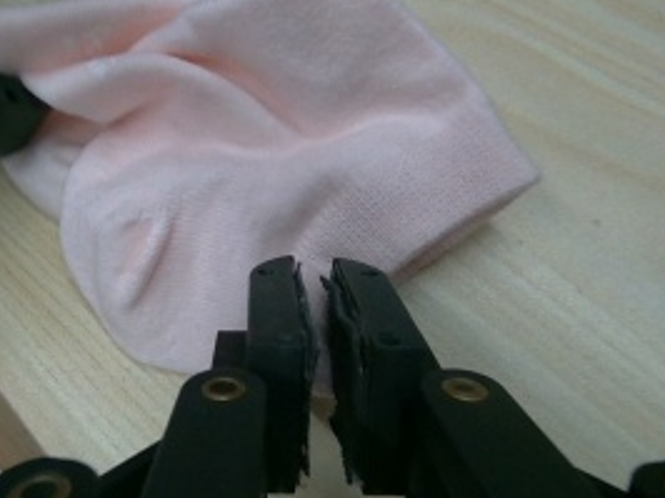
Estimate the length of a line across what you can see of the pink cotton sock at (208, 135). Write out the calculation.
Actual size ≈ 9.3 cm
Opposite edges: (46, 210), (428, 35)
Size in the image = √((428 − 46)² + (210 − 35)²) = 420 px
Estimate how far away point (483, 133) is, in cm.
10.4
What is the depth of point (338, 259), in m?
0.09
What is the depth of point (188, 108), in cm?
9.7
